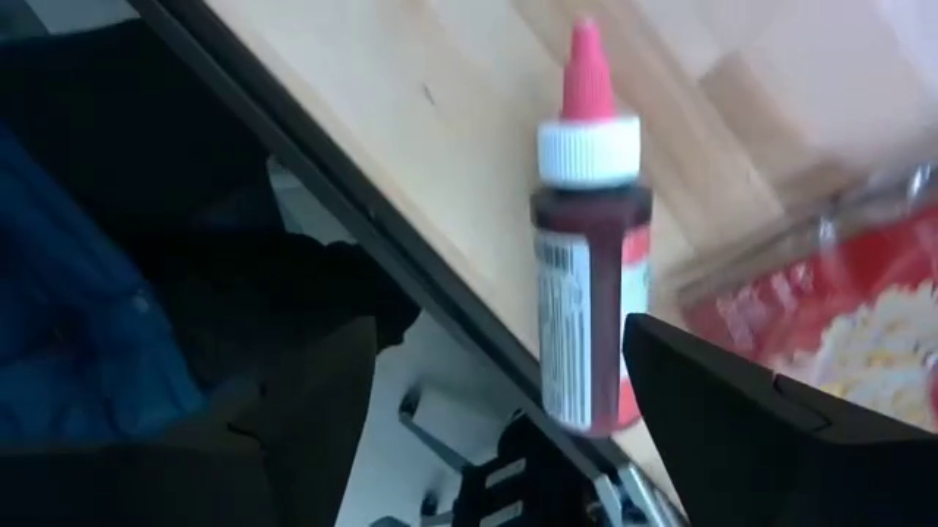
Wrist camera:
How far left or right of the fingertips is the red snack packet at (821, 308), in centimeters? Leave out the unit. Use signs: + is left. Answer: -9.9
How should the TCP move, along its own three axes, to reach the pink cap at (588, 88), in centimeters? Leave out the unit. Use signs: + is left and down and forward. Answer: [-2.1, -5.5, 3.8]
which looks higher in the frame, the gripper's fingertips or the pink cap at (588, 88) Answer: the pink cap at (588, 88)
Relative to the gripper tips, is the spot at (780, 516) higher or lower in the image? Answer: lower
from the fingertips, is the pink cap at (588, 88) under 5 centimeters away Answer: no
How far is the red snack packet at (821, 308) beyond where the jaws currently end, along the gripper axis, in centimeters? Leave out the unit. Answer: 3.7
